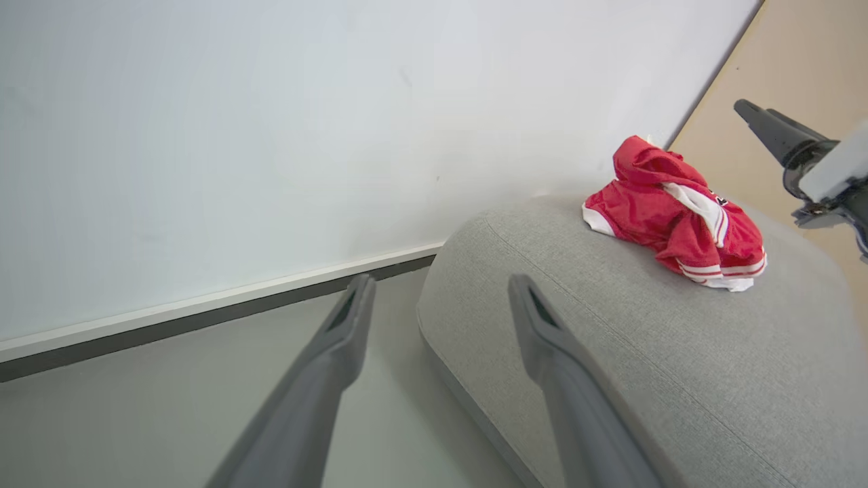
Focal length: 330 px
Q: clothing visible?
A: yes
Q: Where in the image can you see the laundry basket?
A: I can't see the laundry basket here.
